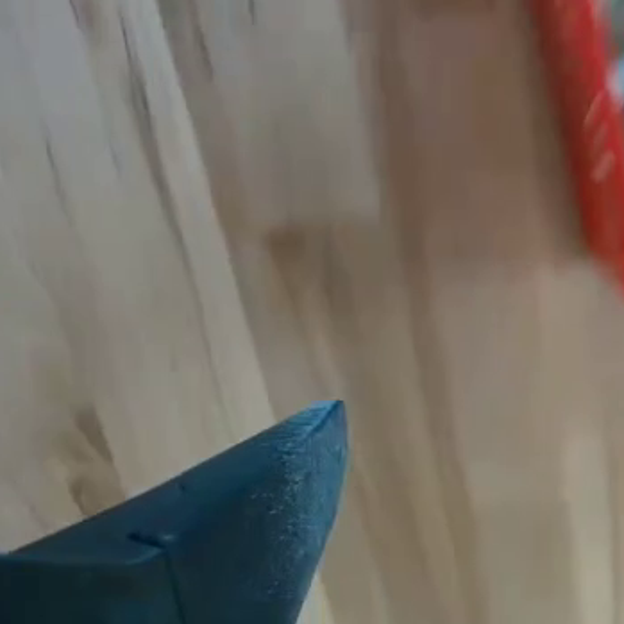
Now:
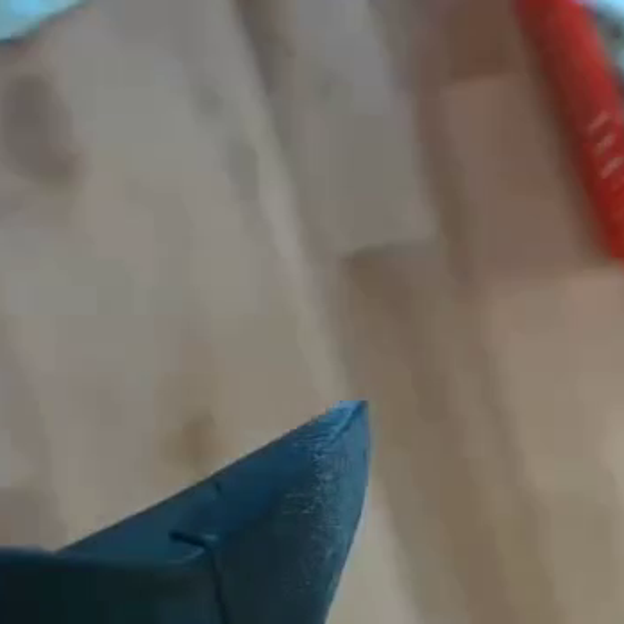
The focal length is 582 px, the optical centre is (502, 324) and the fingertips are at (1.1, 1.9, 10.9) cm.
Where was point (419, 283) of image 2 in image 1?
[356, 267]
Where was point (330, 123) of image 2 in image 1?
[257, 64]
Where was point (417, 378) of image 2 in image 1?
[347, 375]
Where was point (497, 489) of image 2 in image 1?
[432, 492]
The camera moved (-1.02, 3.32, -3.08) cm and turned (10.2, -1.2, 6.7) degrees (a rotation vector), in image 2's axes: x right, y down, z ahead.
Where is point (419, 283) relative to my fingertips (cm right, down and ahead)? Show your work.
Same point in image 1: (356, 267)
Lens distortion: small
With the camera's turn undone = (356, 267) rotated by (-10.2, 1.2, -6.7) degrees = (369, 387)
Shift in y = 387 - 283 = 104 px
Pixels from centre = 387 - 324 = 63 px
Depth = (focal length · move down - pixels from centre · move ahead) / shift = (582 · 3.32 - 63 · (-3.08)) / 104 = (1932.24 - (-194.04)) / 104 = 2126.28 / 104 = 20.4 cm
Right of the camera = (x - centre x) · depth / focal length = (419 - 502) · 20.4 / 582 = -2.9 cm
Down from the camera = (y - centre y) · depth / focal length = (283 - 324) · 20.4 / 582 = -1.4 cm
From the fingertips = (right, down, depth) - fingertips = (-2.9, -1.4, 20.4) - (1.1, 1.9, 10.9) = (-4.0, -3.3, 9.5) cm
Between the fingers? no
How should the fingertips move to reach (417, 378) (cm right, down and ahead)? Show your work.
Same point in image 1: (347, 375)
Lens distortion: small
With the camera's turn undone = (347, 375) rotated by (-10.2, 1.2, -6.7) degrees = (368, 499)
Shift in y = 499 - 378 = 121 px
Pixels from centre = 499 - 324 = 175 px
Depth = (focal length · move down - pixels from centre · move ahead) / shift = (582 · 3.32 - 175 · (-3.08)) / 121 = (1932.24 - (-539)) / 121 = 2471.24 / 121 = 20.4 cm
Right of the camera = (x - centre x) · depth / focal length = (417 - 502) · 20.4 / 582 = -3.0 cm
Down from the camera = (y - centre y) · depth / focal length = (378 - 324) · 20.4 / 582 = 1.9 cm
From the fingertips = (right, down, depth) - fingertips = (-3.0, 1.9, 20.4) - (1.1, 1.9, 10.9) = (-4.1, 0.0, 9.5) cm
Between the fingers? no
